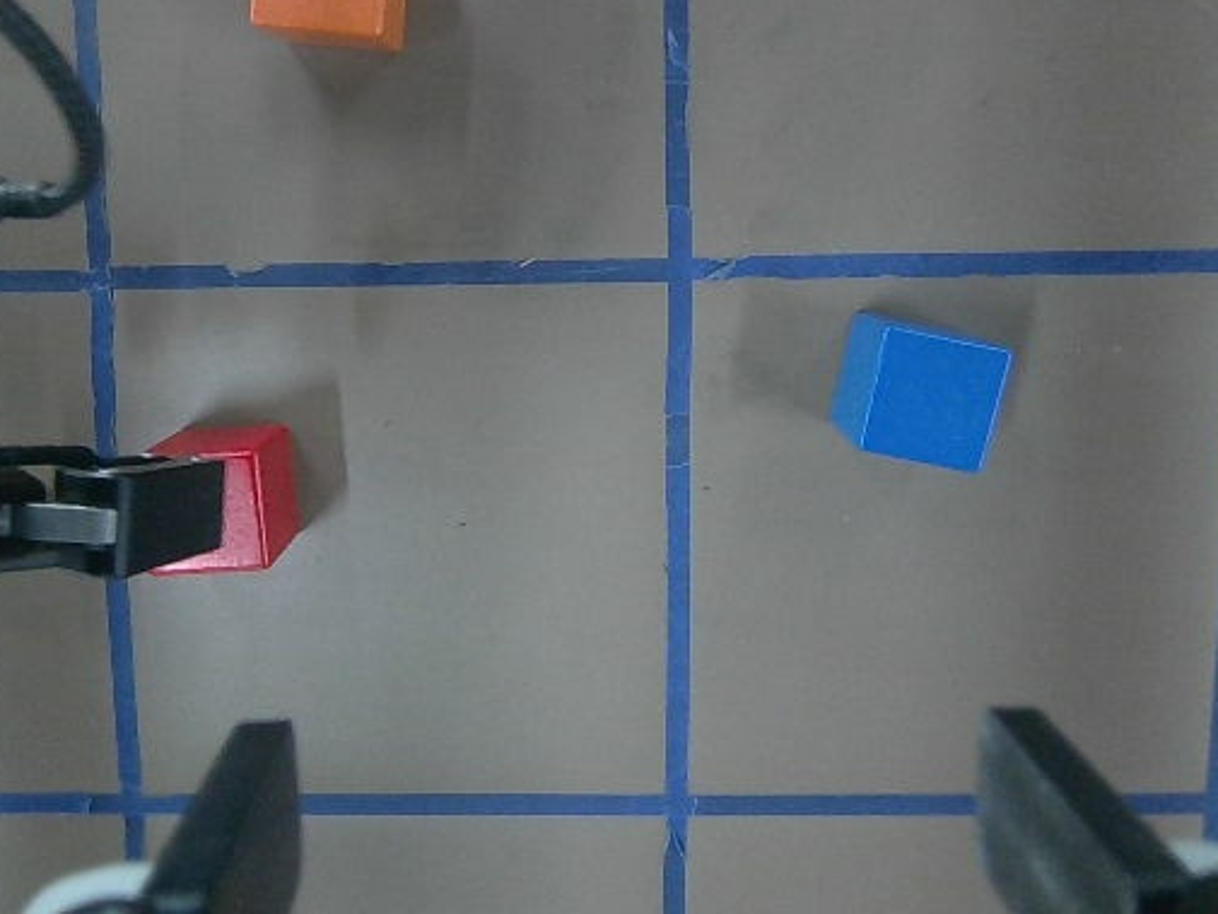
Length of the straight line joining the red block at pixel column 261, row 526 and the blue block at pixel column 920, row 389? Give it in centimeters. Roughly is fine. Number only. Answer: 26
